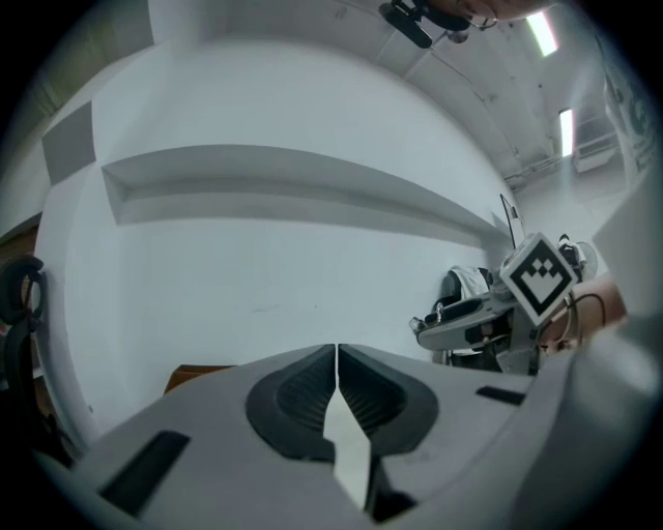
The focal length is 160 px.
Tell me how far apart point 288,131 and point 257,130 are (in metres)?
0.090

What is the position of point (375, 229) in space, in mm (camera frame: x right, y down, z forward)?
(177, -149, 632)

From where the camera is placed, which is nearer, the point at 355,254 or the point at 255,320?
the point at 255,320

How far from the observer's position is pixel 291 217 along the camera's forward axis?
1.675ft

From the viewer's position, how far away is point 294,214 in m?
0.516

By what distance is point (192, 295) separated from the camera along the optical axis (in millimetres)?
366

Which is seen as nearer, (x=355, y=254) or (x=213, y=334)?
(x=213, y=334)

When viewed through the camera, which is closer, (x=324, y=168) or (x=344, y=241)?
(x=324, y=168)

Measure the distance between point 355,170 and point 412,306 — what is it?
24.09 inches

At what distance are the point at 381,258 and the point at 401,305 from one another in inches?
8.85

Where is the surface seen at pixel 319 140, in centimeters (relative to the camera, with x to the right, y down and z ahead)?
(-4.2, -38.0, 40.0)

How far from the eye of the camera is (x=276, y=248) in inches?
18.85

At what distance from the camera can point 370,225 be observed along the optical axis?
62.5 cm

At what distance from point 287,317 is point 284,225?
0.982ft

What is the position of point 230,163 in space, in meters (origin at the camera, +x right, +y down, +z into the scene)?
(-0.313, -0.311, 0.375)

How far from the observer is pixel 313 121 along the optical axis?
40.5 centimetres

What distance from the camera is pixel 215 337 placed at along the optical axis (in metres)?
0.373

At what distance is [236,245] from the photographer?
1.429 ft

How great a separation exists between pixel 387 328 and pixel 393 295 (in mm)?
138

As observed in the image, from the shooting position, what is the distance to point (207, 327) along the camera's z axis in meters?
0.369

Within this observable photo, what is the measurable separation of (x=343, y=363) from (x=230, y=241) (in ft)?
1.596
